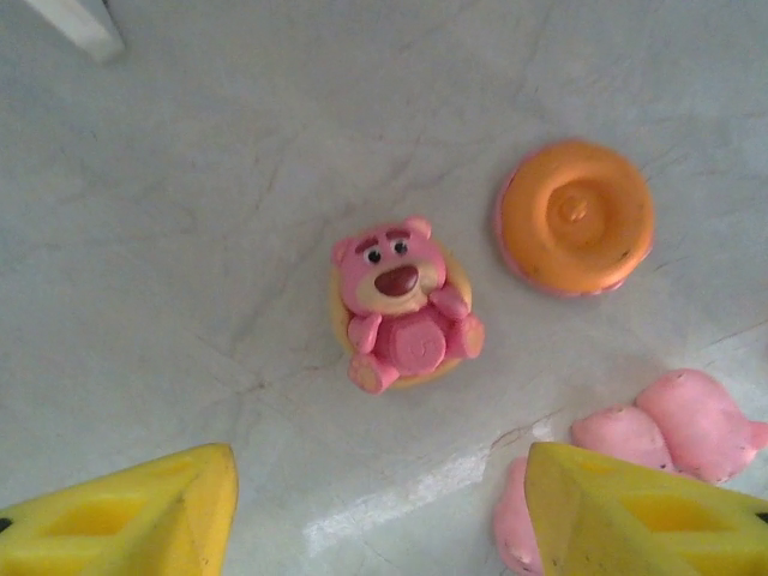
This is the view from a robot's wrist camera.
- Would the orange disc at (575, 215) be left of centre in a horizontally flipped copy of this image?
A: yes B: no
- A: yes
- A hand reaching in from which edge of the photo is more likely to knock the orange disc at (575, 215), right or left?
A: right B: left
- A: right
